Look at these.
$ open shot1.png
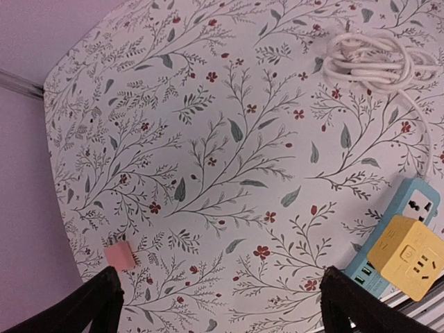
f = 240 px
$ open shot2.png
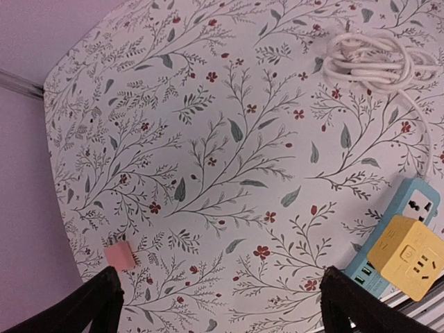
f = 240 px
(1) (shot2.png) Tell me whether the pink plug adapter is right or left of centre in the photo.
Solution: left
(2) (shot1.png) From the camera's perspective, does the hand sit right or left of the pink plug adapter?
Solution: right
